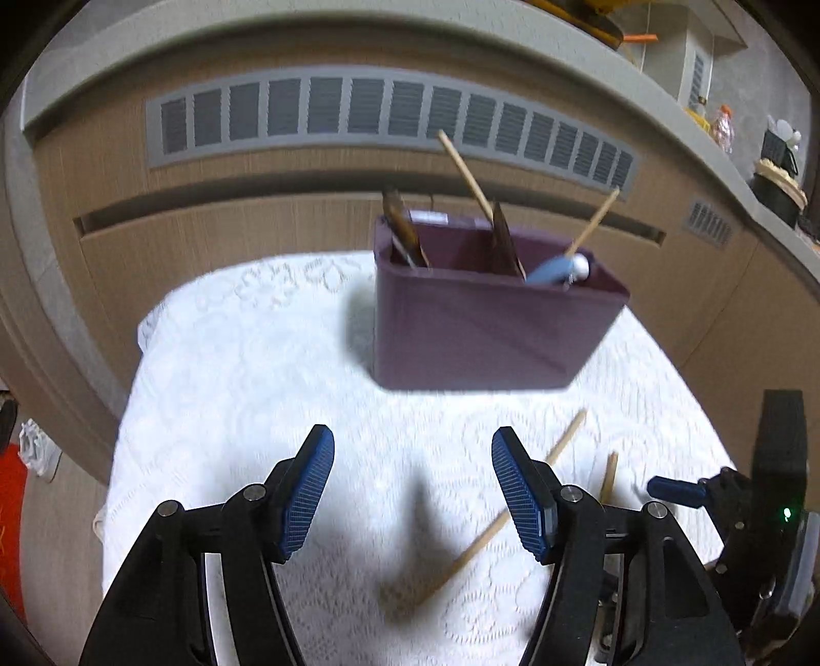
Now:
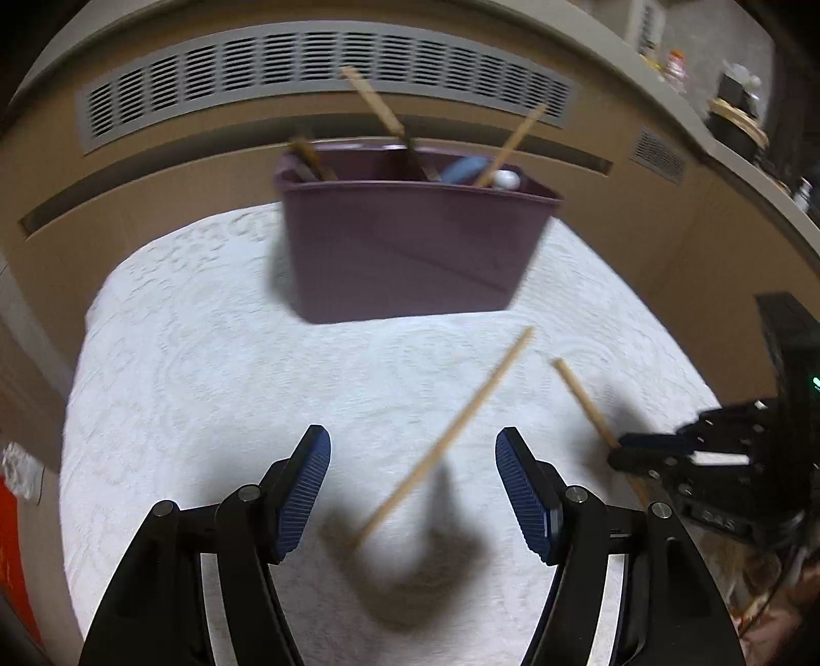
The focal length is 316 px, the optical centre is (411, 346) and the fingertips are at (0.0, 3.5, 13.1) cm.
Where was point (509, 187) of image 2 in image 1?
[581, 276]
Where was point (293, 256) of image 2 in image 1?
[380, 329]
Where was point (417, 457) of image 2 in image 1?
[479, 530]
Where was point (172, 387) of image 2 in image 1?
[243, 436]
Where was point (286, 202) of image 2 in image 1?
[381, 279]
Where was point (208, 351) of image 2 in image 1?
[282, 404]
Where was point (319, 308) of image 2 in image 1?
[396, 376]
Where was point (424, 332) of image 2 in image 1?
[491, 410]
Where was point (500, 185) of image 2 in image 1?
[573, 272]
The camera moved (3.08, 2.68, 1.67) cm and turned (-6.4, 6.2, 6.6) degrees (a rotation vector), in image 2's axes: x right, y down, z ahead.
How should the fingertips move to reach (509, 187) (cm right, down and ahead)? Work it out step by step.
In image 1: (581, 276)
Lens distortion: too large to triangulate
Estimated depth: about 22.2 cm
Right of the camera: about 7.9 cm
Down from the camera: about -12.8 cm
Offset = (right, down, depth) - fingertips = (7.9, -12.8, 22.2) - (0.0, 3.5, 13.1) = (7.9, -16.3, 9.1) cm
Is that point where the fingertips would close? no
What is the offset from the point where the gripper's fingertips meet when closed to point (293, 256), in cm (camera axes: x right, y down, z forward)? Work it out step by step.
In image 1: (380, 329)
Lens distortion: too large to triangulate
Estimated depth: about 17.5 cm
Right of the camera: about -7.1 cm
Down from the camera: about -5.4 cm
Offset = (right, down, depth) - fingertips = (-7.1, -5.4, 17.5) - (0.0, 3.5, 13.1) = (-7.1, -8.9, 4.4) cm
Is that point where the fingertips would close? no
